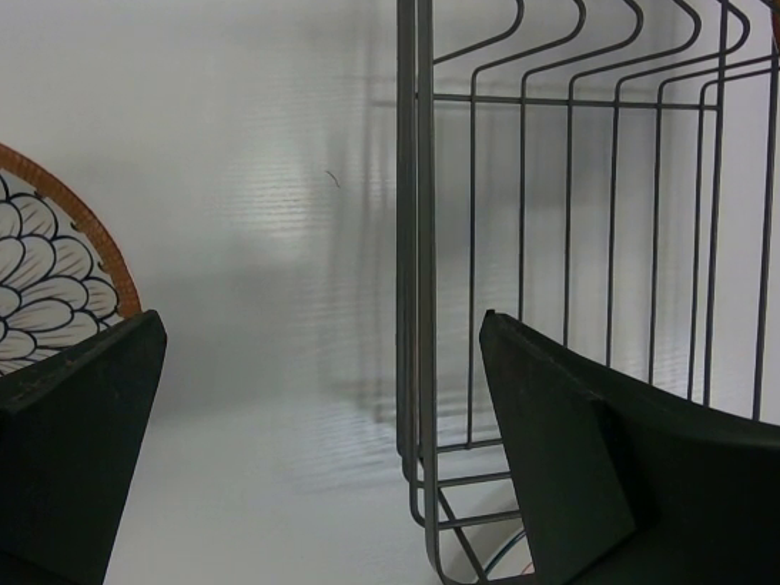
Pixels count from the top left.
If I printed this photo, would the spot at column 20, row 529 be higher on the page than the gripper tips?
No
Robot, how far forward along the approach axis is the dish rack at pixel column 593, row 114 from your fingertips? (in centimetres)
19.8 cm
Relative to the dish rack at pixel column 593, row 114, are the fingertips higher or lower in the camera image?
Lower
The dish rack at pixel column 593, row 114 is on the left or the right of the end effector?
Right
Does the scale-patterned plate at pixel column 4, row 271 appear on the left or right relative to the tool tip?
Left
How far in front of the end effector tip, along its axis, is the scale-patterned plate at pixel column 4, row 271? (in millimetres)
78 mm
